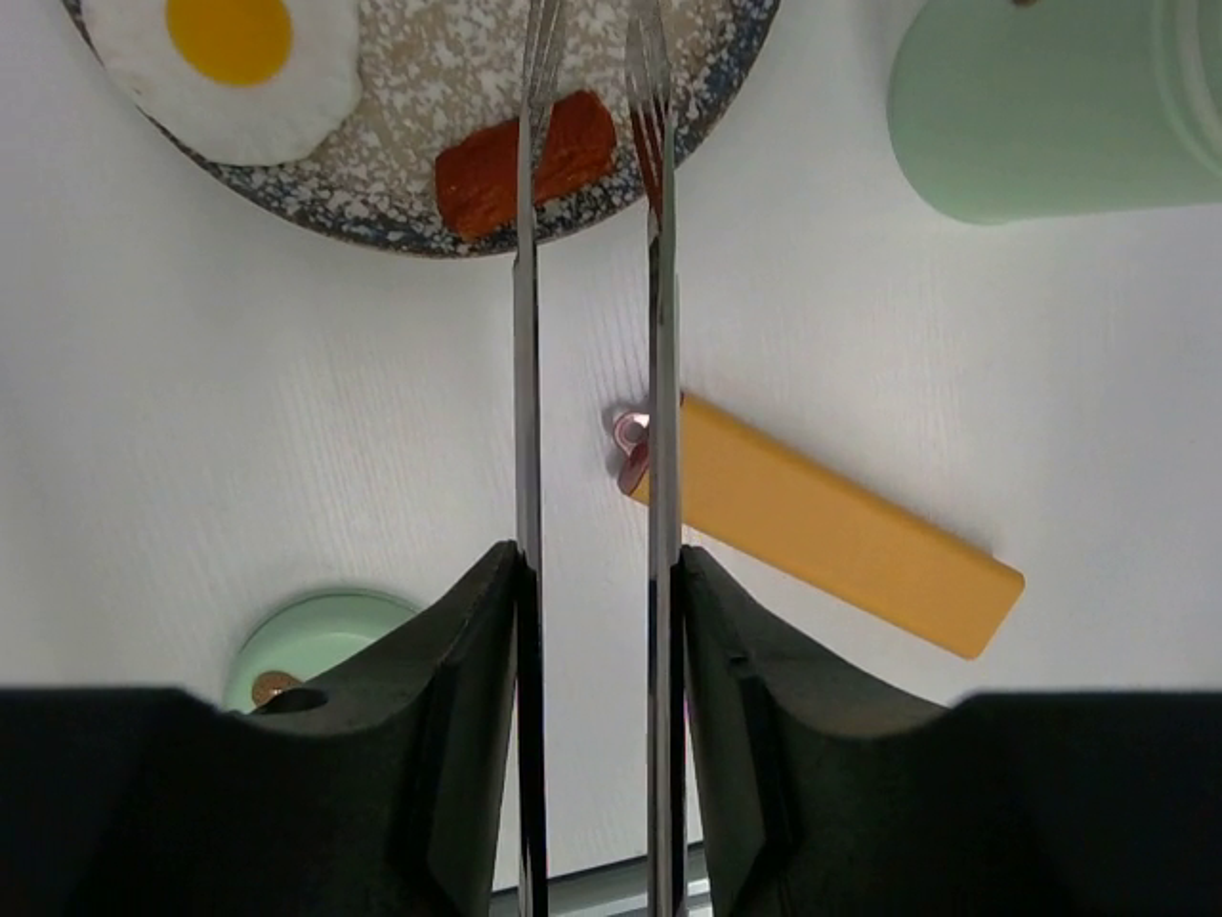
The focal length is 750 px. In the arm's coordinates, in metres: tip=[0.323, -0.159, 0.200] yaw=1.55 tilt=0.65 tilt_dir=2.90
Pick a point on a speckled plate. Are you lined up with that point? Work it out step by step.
Speckled plate: at (440, 58)
Going straight down, the gripper lands at: (542, 412)
Error right in the picture: about -0.038 m
Error up in the picture: about 0.137 m
Picture right, in the arm's axes = (cos(yaw), sin(yaw)) = (cos(1.55), sin(1.55)) = (0.021, 1.000)
Picture up, in the arm's axes = (-sin(yaw), cos(yaw)) = (-1.000, 0.021)
Move = error right * picture right + error up * picture up = -0.038 * (0.021, 1.000) + 0.137 * (-1.000, 0.021) = (-0.138, -0.035) m
Goal = tip + move = (0.323, -0.159) + (-0.138, -0.035) = (0.185, -0.194) m
Distance to move = sqrt((-0.138)^2 + (-0.035)^2) = 0.142 m
Lined up (within 0.02 m)? 0.142 >= 0.02, so no
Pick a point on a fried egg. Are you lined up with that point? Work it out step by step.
Fried egg: at (249, 81)
Going straight down, the gripper lands at: (542, 412)
Error right in the picture: about -0.105 m
Error up in the picture: about 0.124 m
Picture right, in the arm's axes = (cos(yaw), sin(yaw)) = (cos(1.55), sin(1.55)) = (0.021, 1.000)
Picture up, in the arm's axes = (-sin(yaw), cos(yaw)) = (-1.000, 0.021)
Move = error right * picture right + error up * picture up = -0.105 * (0.021, 1.000) + 0.124 * (-1.000, 0.021) = (-0.126, -0.102) m
Goal = tip + move = (0.323, -0.159) + (-0.126, -0.102) = (0.197, -0.261) m
Distance to move = sqrt((-0.126)^2 + (-0.102)^2) = 0.162 m
Lined up (within 0.02 m)? 0.162 >= 0.02, so no
